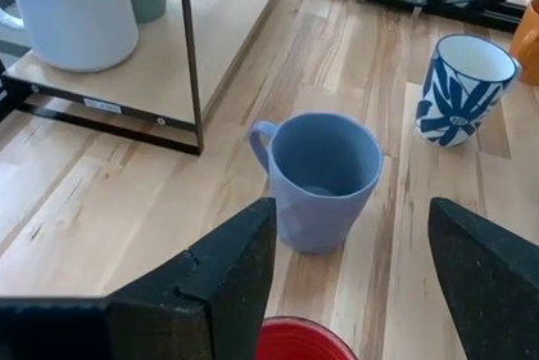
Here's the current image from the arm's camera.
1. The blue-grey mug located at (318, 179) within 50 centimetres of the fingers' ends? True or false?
true
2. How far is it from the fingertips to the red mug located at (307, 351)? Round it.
Close to 17 centimetres.
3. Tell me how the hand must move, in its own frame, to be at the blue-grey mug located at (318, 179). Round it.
Shift 1 centimetre left, 11 centimetres down and 26 centimetres forward.
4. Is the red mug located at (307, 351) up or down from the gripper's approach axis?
In the tool frame, pointing straight at the red mug located at (307, 351) requires the gripper to move down.
